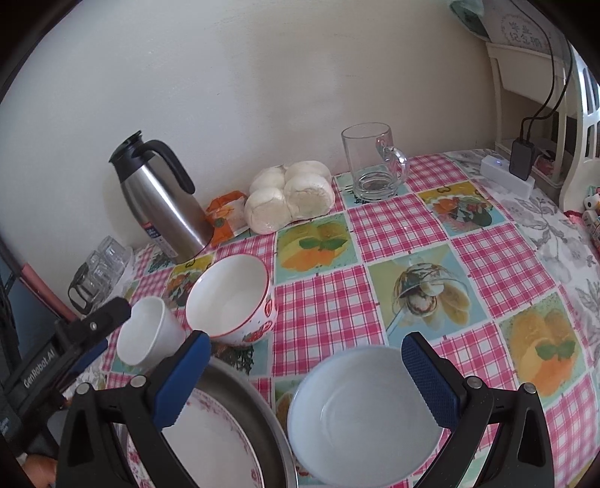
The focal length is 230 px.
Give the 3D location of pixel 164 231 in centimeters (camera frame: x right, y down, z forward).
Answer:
(-26.6, -6.3, 37.8)

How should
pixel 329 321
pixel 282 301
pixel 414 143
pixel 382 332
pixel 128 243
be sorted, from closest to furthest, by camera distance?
pixel 382 332 → pixel 329 321 → pixel 282 301 → pixel 414 143 → pixel 128 243

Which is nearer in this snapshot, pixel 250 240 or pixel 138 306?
pixel 138 306

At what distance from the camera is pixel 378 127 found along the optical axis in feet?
1.040

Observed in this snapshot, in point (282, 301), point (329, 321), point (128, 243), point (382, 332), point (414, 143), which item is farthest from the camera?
point (128, 243)

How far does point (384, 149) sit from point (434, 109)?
0.838 feet

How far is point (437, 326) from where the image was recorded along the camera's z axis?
202 millimetres

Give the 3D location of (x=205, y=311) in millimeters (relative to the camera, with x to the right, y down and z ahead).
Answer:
(-126, 60, 270)

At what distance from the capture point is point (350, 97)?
368mm

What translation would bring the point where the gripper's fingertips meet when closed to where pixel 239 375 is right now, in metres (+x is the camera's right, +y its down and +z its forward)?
(-0.056, 0.057, 0.045)

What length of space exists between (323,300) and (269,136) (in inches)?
14.25

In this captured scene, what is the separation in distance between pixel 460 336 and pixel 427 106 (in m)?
0.466

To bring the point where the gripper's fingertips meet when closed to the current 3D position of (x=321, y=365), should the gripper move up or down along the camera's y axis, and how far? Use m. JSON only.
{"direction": "down", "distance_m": 0.042}

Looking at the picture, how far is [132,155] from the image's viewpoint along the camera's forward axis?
288 millimetres

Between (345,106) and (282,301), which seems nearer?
(282,301)

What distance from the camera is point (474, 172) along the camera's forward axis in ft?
1.078

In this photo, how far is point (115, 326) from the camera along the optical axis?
0.112 meters

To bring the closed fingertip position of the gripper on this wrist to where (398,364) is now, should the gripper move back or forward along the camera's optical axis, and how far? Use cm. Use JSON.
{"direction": "forward", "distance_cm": 2.5}

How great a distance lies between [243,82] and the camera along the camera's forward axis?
0.337m

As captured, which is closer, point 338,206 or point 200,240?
point 338,206

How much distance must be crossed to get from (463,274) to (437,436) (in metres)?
0.187

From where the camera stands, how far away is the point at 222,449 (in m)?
0.156

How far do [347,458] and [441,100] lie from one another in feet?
2.035

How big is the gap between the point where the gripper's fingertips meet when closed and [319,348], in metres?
0.117

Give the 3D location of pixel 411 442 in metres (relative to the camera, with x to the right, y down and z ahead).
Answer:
(0.079, 0.131, 0.118)

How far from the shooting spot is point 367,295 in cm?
25.6

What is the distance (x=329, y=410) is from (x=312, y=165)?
351mm
